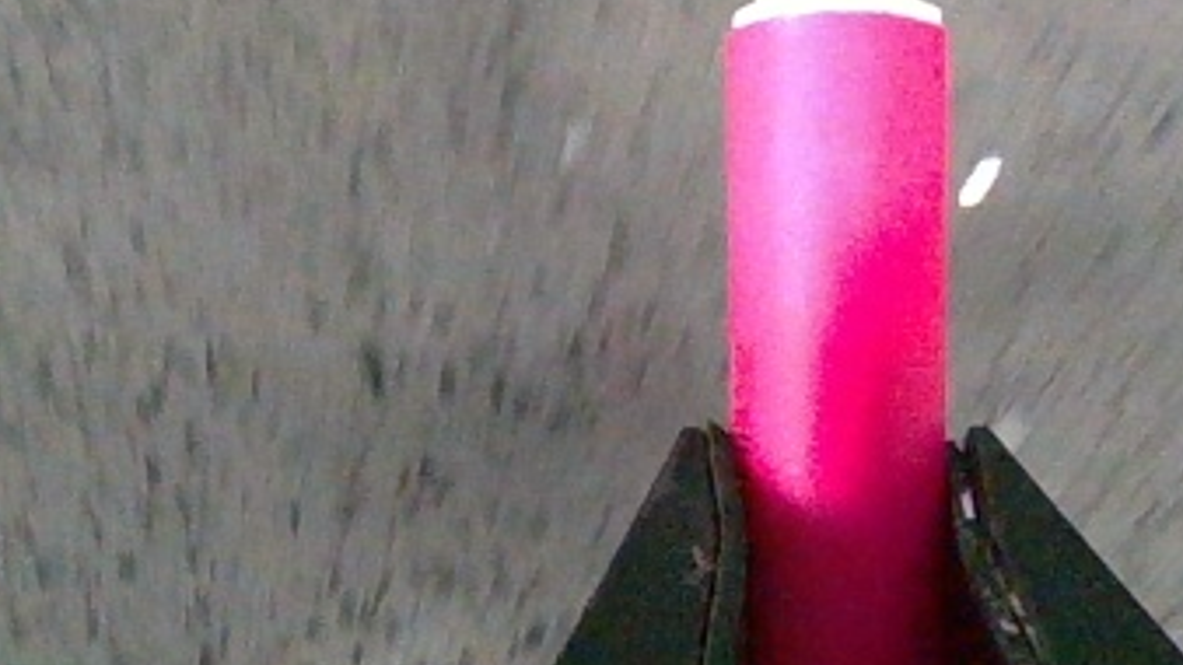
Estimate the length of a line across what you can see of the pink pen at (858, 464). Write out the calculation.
Real size ≈ 1.3 cm
Edges: (738, 462), (941, 467)
Size in pixels = sqrt((941 - 738)^2 + (467 - 462)^2) = 203 px
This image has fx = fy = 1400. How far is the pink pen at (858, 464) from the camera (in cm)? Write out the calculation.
Depth = focal length * real size / size in pixels = 1400 * 1.3 / 203 = 9.0 cm
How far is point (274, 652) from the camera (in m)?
0.153
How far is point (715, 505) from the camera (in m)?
0.089
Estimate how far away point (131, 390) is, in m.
0.159
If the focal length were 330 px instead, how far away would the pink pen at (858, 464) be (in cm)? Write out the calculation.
Depth = focal length * real size / size in pixels = 330 * 1.3 / 203 = 2.1 cm
